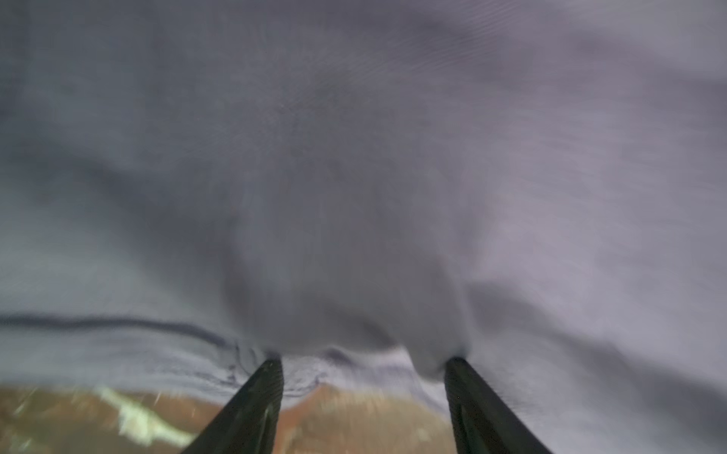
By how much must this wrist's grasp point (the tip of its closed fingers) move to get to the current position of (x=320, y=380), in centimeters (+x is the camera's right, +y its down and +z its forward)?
(-2.2, 2.5, 3.7)

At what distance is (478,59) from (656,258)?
9.6cm

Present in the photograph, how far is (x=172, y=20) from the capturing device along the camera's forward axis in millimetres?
80

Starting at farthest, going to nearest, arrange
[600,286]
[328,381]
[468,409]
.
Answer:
[328,381], [600,286], [468,409]

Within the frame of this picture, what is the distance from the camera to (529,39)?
81 mm

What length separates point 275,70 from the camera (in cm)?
8.7

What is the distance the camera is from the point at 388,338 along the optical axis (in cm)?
11.7

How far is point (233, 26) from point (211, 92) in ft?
0.069

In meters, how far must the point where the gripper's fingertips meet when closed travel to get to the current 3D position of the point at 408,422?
0.074

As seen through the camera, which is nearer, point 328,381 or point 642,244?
point 642,244

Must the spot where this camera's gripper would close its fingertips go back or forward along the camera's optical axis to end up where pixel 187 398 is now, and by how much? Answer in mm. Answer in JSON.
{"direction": "forward", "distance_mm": 41}

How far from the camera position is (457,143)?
0.093 m

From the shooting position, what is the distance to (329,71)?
8.7 centimetres

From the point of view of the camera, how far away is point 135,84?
8.6cm

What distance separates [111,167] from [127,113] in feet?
0.065

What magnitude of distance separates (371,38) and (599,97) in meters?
0.079

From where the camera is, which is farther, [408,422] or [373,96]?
[408,422]

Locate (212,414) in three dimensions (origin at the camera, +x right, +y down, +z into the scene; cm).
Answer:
(-8.2, 9.8, 13.9)

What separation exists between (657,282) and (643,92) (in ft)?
0.218

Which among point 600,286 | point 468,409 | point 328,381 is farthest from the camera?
point 328,381

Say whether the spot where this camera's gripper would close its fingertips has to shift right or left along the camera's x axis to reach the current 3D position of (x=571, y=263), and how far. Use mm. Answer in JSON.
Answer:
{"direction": "right", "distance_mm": 81}

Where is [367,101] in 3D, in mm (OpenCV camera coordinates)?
(2, -41, 90)

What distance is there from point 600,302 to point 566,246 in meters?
0.028

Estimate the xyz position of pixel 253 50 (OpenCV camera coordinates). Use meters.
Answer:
(-0.036, -0.054, 0.084)

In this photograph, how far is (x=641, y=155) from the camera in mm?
88

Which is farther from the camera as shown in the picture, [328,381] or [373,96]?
[328,381]

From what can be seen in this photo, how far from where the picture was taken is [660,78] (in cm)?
8.3
